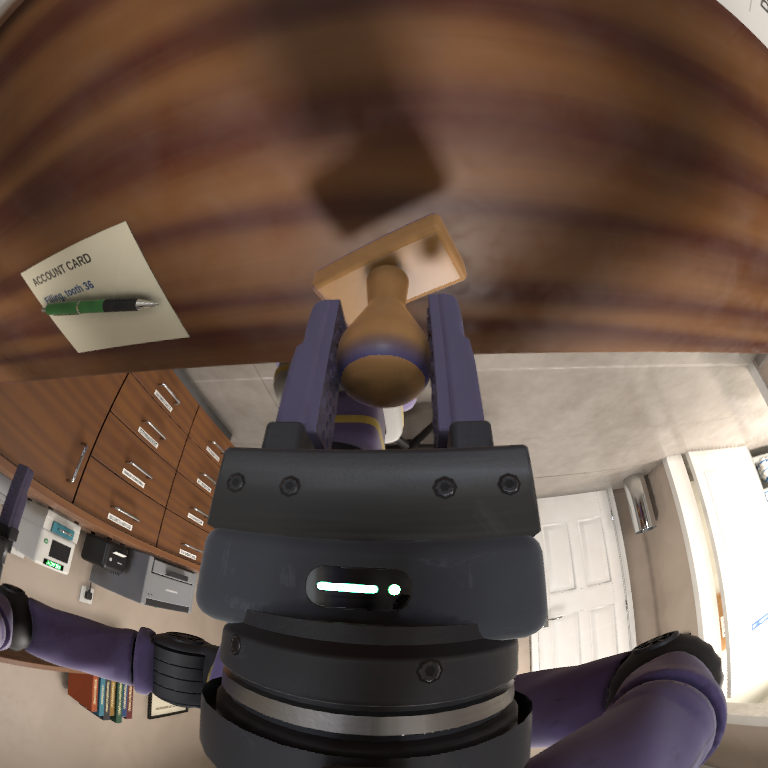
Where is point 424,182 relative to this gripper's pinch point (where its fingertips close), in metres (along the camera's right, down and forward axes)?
(0.018, -0.069, 0.018)

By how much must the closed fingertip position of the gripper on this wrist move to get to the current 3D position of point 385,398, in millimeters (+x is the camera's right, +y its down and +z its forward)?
(0, 31, -24)

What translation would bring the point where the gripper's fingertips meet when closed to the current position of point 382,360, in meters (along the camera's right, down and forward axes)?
(-0.001, 0.020, -0.029)

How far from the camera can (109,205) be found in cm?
14.2

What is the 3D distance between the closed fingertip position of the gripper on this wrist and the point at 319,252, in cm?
7.7

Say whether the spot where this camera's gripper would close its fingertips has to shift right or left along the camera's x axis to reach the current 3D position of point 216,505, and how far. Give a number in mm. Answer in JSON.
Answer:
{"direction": "left", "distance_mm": 37}

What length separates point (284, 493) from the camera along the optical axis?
0.07m

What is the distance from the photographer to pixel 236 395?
5.212 feet

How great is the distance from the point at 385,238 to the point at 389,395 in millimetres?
69

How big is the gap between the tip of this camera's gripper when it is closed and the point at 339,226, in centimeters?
7.1

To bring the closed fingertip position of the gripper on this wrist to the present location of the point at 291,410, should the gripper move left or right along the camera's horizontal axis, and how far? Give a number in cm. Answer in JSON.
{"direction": "left", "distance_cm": 2.6}

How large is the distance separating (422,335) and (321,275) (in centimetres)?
6.2

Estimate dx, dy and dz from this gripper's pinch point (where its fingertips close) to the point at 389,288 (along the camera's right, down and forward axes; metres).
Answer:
(0.001, -0.009, -0.001)

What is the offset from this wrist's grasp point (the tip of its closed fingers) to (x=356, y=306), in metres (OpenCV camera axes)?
(-0.013, -0.008, 0.025)

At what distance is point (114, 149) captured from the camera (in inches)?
4.58

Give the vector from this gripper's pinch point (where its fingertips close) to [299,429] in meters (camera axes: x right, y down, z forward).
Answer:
(-0.022, 0.038, -0.041)

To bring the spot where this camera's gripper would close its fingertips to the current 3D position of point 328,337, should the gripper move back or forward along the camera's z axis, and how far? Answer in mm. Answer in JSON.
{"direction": "back", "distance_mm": 18}

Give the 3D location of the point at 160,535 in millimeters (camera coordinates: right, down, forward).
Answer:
(-887, 601, 1098)

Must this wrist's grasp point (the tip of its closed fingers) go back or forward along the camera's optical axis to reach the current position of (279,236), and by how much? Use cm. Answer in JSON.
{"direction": "forward", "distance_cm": 4.3}
